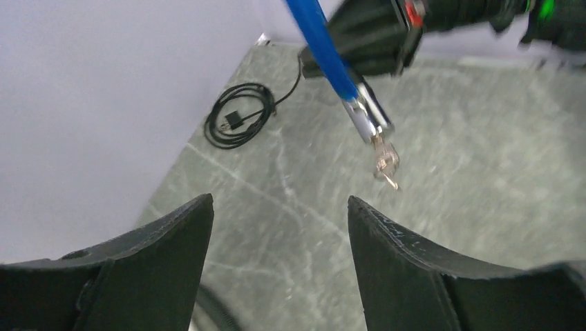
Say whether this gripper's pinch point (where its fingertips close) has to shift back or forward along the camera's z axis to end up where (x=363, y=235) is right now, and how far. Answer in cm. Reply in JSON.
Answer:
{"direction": "back", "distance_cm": 3.5}

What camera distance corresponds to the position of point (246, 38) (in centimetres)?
76.0

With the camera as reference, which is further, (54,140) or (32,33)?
(54,140)

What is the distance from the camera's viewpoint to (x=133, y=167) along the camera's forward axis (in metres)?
0.557

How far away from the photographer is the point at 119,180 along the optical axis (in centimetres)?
53.6

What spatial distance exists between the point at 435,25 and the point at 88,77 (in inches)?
18.82

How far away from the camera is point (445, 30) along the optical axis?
258mm

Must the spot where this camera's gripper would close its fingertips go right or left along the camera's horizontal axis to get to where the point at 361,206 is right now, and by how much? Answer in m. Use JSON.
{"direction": "right", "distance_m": 0.035}

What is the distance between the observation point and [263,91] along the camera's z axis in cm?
66.1

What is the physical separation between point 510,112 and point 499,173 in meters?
0.126

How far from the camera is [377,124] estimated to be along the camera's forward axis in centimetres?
21.2

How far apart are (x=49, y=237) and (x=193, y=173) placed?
0.251 meters

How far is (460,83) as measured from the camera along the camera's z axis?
565 mm

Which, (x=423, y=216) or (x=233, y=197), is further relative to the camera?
(x=233, y=197)

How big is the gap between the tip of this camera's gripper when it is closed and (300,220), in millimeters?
359

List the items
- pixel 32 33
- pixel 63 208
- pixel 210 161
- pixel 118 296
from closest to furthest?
pixel 118 296
pixel 32 33
pixel 63 208
pixel 210 161

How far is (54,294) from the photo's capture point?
0.050 m

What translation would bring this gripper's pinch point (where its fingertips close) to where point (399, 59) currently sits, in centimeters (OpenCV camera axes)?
(9.7, -11.0, 10.5)

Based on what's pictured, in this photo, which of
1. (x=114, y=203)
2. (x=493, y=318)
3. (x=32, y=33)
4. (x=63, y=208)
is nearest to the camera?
(x=493, y=318)

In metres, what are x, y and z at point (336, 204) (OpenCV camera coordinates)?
(0.075, 0.062, 0.499)

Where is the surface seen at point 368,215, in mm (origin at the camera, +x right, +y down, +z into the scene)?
(29, 18, 113)

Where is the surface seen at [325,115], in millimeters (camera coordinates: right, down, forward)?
(66, -105, 603)

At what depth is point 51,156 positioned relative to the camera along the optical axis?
17.03 inches

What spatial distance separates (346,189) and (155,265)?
0.442 meters

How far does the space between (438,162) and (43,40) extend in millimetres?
604
